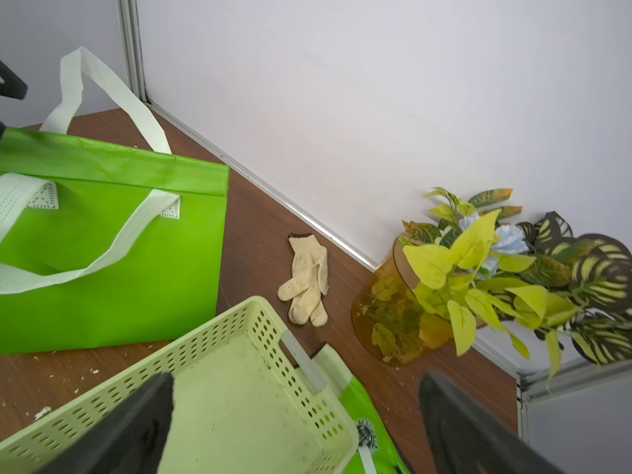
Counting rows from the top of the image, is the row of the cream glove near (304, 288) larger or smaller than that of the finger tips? smaller
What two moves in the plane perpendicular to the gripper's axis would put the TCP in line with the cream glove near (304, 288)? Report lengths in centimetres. right by 3.8 / down by 22.2
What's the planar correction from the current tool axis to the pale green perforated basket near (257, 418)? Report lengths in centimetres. left by 3.8 / down by 28.0
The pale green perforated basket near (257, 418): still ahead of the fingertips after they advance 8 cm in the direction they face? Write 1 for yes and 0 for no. 1
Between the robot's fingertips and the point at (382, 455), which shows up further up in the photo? the robot's fingertips
